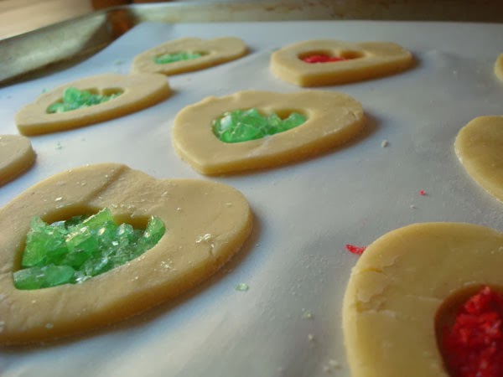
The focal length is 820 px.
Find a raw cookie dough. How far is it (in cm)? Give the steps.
Position in the image: (273, 147)
Edges: (173, 142), (364, 117)
Size in pixels = √((364 − 173)² + (142 − 117)²) = 193 px
True size ≈ 7.0 cm
Distance from the camera = focal length × true size ÷ size in pixels = 820 × 7.0 ÷ 193 = 29.7 cm
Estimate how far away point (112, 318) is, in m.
0.23
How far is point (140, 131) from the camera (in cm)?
32.2
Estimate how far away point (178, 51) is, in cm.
40.5
